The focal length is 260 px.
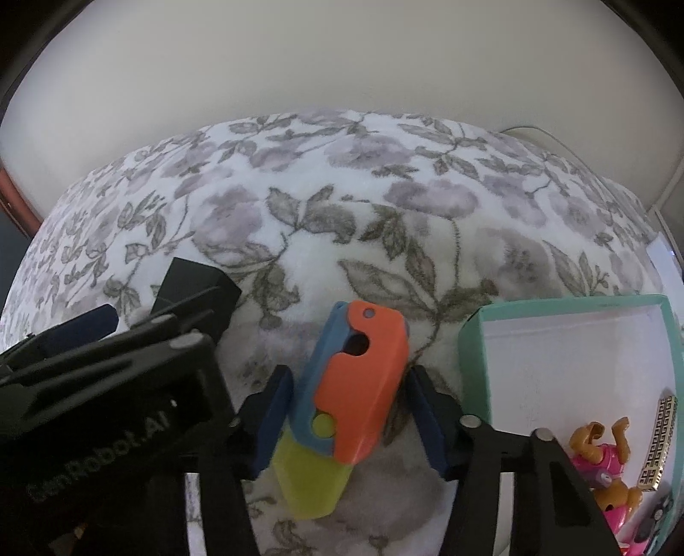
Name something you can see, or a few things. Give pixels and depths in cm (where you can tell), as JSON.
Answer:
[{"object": "white cable", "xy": [530, 128]}, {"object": "black block", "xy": [195, 291], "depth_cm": 11.7}, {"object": "teal-rimmed white box", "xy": [470, 338], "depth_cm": 10.9}]

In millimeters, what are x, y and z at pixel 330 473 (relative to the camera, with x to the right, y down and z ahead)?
(-7, 71, 92)

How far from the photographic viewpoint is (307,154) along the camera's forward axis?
207mm

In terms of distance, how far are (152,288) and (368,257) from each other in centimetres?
15.4

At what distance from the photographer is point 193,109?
10.60 inches

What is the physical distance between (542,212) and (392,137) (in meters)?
0.153

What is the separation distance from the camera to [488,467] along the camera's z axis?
2.01 inches

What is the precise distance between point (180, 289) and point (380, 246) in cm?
11.7

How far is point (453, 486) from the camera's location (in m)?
0.096

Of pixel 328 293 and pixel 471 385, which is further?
pixel 328 293

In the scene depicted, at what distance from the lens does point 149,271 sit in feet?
0.518

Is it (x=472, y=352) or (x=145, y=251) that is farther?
(x=145, y=251)

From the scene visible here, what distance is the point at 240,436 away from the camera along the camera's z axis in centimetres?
6.7

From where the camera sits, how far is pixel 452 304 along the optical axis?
0.137m

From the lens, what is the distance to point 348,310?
0.379 feet

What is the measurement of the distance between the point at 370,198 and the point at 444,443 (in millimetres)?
159

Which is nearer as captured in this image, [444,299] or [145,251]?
[444,299]

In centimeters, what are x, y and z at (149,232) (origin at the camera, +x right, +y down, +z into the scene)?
(-17.7, -6.3, 18.2)
